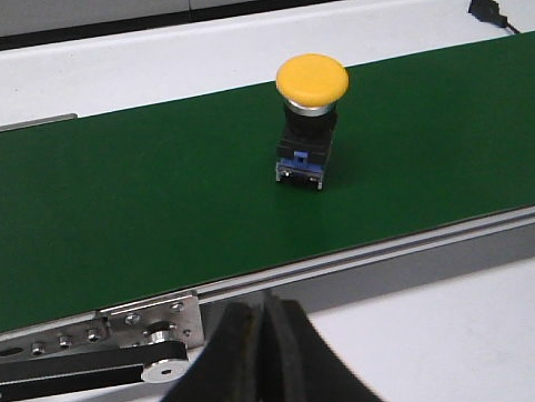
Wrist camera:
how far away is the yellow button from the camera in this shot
about 27.4 cm

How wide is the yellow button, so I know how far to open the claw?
about 3.6 cm

